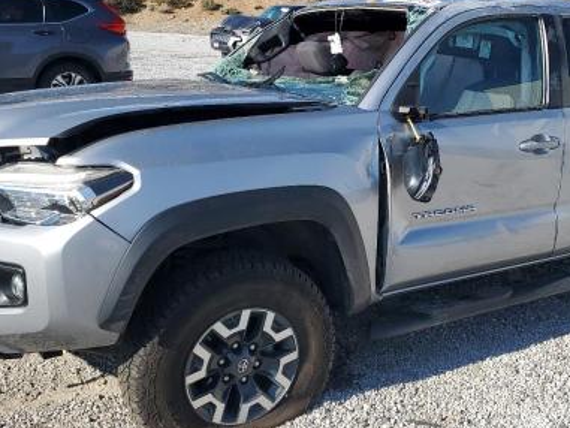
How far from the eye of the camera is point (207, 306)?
118 inches

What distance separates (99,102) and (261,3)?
126 ft

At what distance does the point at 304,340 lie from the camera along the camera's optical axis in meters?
3.27

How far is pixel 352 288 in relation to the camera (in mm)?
3309

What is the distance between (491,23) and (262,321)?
1.88 metres

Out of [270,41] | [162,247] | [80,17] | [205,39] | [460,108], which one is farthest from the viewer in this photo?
[205,39]

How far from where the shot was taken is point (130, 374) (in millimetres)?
3002

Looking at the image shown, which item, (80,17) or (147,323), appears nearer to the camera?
(147,323)

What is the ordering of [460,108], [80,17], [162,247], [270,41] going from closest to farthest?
[162,247] → [460,108] → [270,41] → [80,17]

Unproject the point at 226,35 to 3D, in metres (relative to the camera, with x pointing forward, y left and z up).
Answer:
(23.59, 1.76, 5.43)

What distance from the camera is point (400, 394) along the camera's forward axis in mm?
3643

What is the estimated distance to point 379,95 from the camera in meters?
3.40

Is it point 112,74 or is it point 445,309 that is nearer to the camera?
point 445,309

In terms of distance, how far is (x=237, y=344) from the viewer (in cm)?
314

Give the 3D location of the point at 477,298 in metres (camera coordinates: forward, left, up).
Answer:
(3.77, -0.95, -0.42)

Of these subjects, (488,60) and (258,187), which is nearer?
(258,187)

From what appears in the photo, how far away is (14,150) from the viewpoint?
340 cm

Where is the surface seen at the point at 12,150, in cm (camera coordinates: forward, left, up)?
(340, 115, 27)

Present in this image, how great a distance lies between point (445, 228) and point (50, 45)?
26.5ft

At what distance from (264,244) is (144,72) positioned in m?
13.2

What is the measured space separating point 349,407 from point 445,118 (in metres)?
1.38

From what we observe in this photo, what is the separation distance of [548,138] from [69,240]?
92.0 inches

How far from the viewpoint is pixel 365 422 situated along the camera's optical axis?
341cm
